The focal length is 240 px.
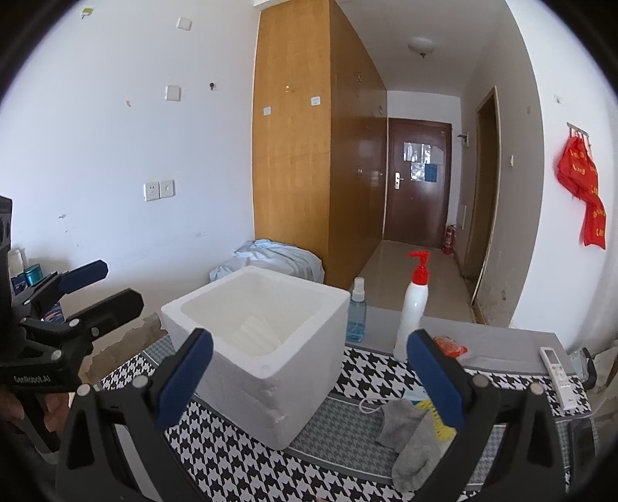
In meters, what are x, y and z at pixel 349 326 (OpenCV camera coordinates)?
(0.077, 0.124, 0.442)

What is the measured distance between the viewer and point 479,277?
67.79 inches

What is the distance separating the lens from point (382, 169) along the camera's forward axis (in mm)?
3030

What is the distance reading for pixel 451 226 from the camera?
3.168m

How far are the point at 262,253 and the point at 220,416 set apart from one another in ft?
4.339

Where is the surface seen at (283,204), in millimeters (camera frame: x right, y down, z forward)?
(-174, -396, 1568)

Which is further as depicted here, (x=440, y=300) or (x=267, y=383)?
(x=440, y=300)

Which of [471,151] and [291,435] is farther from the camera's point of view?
[471,151]

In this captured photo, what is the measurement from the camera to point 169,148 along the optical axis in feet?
3.128

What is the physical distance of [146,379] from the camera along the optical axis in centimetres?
6.3

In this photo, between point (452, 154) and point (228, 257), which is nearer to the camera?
point (228, 257)

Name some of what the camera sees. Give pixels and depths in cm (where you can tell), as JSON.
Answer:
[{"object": "white pump bottle", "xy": [413, 304], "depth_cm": 34.7}, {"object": "grey sock", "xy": [411, 440], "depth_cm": 20.4}, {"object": "remote", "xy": [556, 370]}, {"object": "blue spray bottle", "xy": [355, 313], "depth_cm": 43.0}]

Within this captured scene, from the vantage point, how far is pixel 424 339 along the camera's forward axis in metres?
0.093

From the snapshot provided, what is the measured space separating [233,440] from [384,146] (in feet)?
12.191

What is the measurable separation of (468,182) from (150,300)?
3477mm

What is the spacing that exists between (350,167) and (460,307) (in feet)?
5.235

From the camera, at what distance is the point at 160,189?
0.969 m

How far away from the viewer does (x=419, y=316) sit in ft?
1.148
